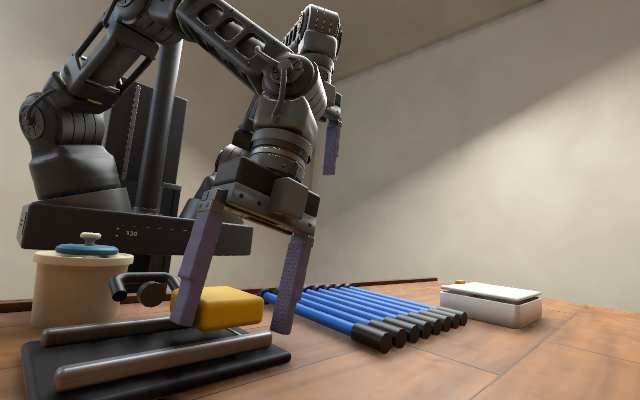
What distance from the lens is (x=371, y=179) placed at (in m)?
2.806

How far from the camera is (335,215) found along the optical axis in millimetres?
3046

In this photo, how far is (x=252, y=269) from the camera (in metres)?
2.798

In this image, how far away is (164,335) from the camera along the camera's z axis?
304 mm

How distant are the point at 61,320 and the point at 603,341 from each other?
2.321 feet

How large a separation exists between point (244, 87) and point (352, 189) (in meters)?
1.338

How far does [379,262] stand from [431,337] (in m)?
2.263

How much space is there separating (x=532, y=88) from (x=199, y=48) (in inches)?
95.61

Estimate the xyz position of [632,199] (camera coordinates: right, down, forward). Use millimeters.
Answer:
(1609, -3, 1617)

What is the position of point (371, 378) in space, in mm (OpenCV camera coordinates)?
(44, 153, 270)

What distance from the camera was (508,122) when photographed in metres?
2.084

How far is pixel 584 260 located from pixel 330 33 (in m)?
1.930

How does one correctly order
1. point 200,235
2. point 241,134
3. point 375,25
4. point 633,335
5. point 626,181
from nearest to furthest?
point 200,235 < point 633,335 < point 241,134 < point 626,181 < point 375,25

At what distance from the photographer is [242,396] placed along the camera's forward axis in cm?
22.2

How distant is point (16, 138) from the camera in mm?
1745

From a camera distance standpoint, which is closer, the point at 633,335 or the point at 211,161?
the point at 633,335

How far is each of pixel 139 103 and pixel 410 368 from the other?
941 millimetres

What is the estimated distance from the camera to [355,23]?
2.406 m

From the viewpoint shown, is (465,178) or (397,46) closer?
(465,178)

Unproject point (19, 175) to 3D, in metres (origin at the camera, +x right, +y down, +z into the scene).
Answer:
(-1.673, -0.136, 1.749)

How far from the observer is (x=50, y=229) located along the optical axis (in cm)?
54.7

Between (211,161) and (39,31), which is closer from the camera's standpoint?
(39,31)

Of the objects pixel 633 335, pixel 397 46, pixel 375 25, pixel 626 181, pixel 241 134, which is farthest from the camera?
pixel 397 46
